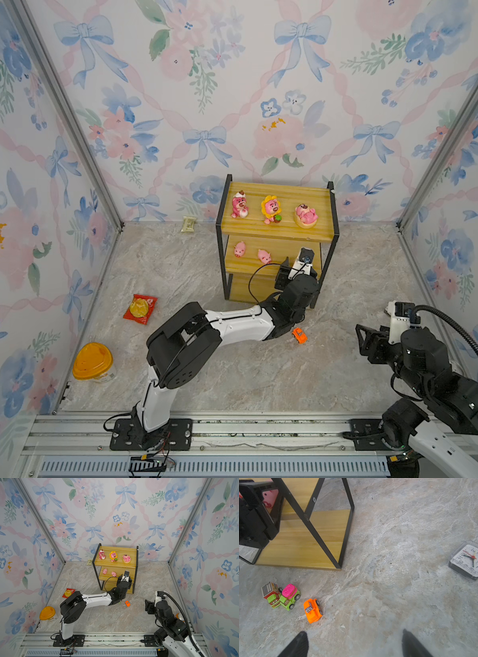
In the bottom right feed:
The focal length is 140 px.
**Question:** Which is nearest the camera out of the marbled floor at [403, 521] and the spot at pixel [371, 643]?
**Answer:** Going with the spot at pixel [371, 643].

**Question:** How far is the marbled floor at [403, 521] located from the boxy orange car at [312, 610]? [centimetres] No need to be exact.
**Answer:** 31 centimeters

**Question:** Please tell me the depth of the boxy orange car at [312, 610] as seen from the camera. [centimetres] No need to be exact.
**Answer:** It's 29 centimeters away.

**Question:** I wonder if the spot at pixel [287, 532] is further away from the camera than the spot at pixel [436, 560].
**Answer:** Yes

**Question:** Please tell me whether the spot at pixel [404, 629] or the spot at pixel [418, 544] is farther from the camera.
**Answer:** The more distant is the spot at pixel [418, 544].

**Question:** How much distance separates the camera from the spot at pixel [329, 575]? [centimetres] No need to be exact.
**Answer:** Its depth is about 35 centimeters.

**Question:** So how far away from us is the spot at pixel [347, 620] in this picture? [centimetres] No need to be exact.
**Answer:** Roughly 29 centimeters from the viewpoint.

